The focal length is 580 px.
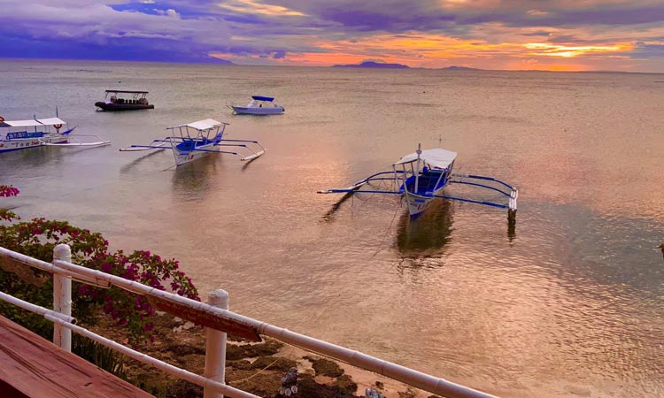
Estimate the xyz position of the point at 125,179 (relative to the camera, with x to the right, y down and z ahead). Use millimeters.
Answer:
(-8885, -856, 24828)

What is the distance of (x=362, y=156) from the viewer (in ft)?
108

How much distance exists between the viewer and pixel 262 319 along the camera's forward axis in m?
11.0

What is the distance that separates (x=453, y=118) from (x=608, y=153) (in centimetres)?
2436

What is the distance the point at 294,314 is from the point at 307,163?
1945 cm

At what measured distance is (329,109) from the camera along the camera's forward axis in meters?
69.1

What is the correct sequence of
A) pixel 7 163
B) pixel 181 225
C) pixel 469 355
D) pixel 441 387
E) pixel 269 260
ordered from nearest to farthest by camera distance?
pixel 441 387, pixel 469 355, pixel 269 260, pixel 181 225, pixel 7 163

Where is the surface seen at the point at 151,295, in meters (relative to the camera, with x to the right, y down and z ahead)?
(-0.89, 0.48, 2.86)

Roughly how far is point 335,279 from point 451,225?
6.32 metres

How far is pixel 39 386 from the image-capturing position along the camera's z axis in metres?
2.54

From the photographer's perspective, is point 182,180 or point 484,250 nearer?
point 484,250

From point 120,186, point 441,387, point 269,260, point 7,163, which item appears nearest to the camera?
point 441,387

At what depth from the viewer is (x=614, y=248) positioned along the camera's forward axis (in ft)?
53.9

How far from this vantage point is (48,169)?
26.6 metres

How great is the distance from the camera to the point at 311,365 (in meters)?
8.78

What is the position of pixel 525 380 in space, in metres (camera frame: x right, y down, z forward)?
(3.08, 2.90, 9.20)

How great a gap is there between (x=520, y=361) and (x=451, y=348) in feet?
3.83

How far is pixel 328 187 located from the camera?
2416 cm

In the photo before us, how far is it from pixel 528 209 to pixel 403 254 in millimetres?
7610

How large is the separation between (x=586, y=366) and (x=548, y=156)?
26667 millimetres

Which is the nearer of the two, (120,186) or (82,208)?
(82,208)

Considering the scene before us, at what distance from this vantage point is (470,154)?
34281 mm

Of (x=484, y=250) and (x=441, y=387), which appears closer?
(x=441, y=387)
